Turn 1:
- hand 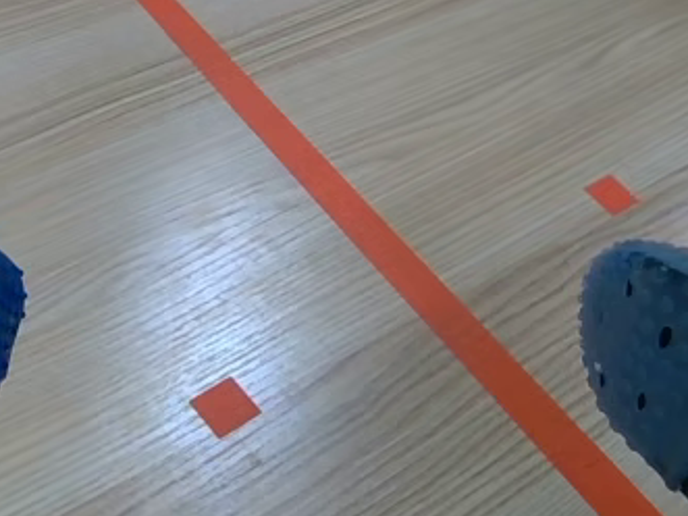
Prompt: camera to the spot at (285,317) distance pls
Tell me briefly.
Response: 339 mm or so.

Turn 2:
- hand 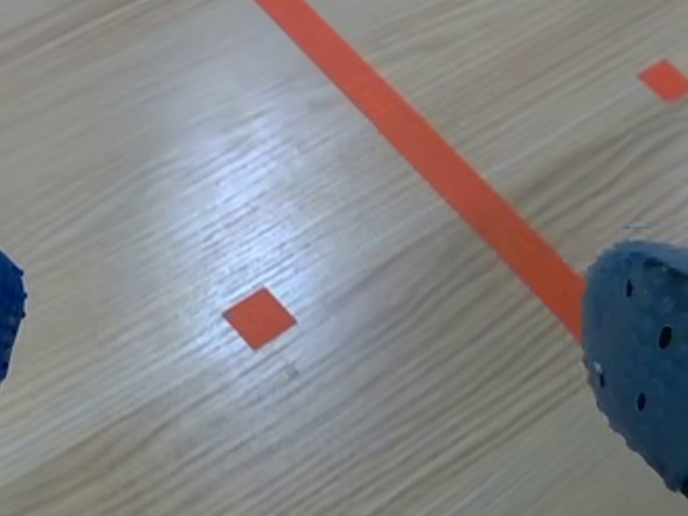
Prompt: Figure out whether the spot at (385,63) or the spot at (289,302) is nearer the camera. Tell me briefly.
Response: Closer: the spot at (289,302)

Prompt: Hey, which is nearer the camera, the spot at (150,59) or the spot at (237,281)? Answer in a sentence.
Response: The spot at (237,281) is closer.

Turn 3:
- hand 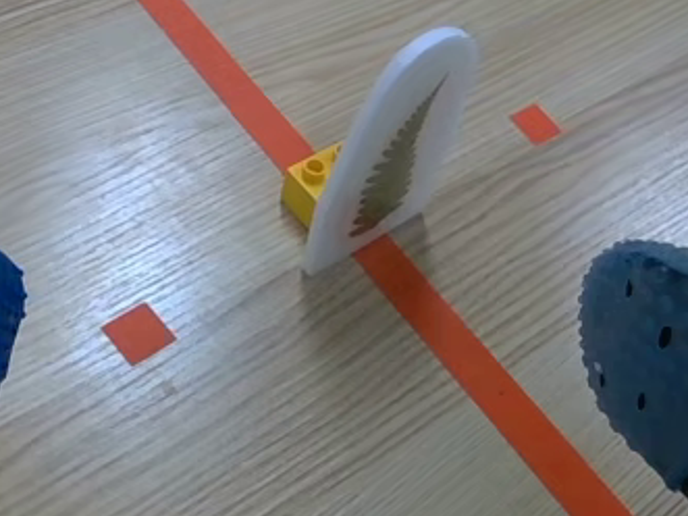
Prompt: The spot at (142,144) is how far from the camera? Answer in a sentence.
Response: I'd say 341 mm.

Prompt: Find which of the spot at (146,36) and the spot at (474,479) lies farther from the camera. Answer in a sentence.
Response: The spot at (146,36) is the more distant one.

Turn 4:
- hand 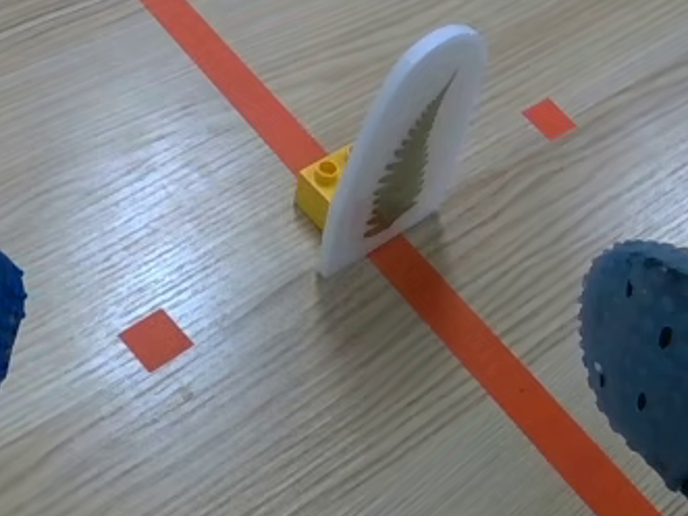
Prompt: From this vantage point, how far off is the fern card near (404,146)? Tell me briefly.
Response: Estimated at 284 mm.

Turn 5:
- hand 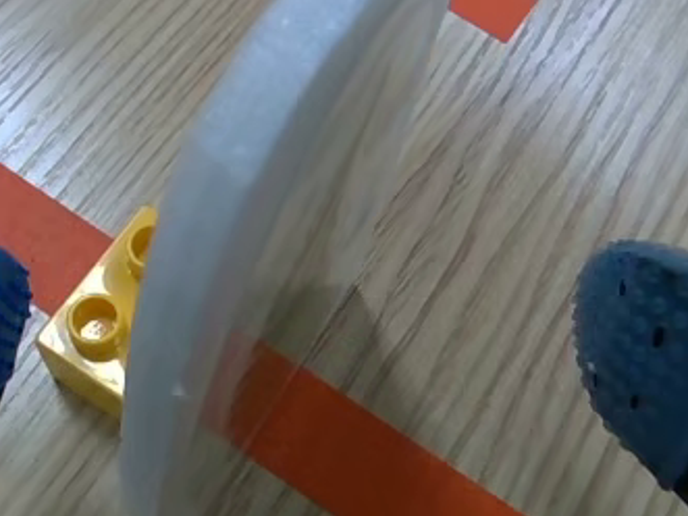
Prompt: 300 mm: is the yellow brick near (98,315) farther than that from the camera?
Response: no

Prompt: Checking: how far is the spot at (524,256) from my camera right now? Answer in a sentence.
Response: The camera is 175 mm from the spot at (524,256).

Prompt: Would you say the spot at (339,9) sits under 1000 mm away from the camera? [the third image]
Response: yes

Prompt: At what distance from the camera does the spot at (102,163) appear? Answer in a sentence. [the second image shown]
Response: That's 331 mm.

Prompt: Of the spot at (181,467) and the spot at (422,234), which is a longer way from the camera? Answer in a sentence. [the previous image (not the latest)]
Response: I'd go with the spot at (422,234).

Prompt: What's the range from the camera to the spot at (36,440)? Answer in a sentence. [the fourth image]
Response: It's 268 mm away.

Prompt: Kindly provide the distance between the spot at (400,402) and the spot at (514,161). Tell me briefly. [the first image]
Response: Straight line: 152 mm.

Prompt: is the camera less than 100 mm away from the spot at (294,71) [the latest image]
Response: yes

